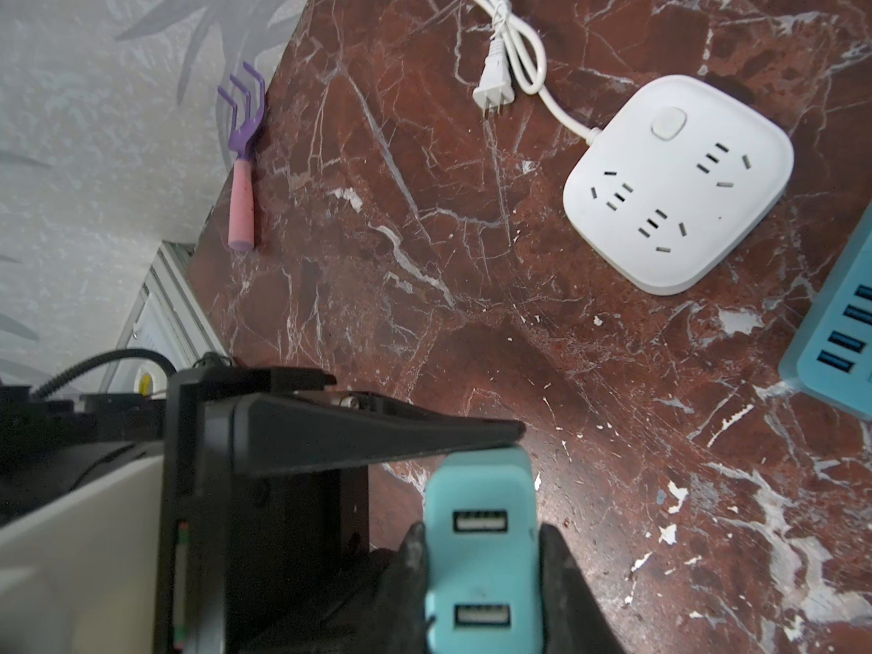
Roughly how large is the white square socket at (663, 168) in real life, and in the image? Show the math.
Real span ≈ 10.0 cm
Endpoints: (610, 121), (742, 238)
Span in the image = √((742 - 610)² + (238 - 121)²) = 176 px
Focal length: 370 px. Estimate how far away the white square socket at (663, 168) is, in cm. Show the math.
Depth = focal length × real span / span in the image = 370 × 10.0 / 176 = 21.0 cm
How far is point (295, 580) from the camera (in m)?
0.122
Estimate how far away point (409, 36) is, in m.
0.353
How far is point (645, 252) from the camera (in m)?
0.212
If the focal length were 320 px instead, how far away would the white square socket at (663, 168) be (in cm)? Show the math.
Depth = focal length × real span / span in the image = 320 × 10.0 / 176 = 18.2 cm
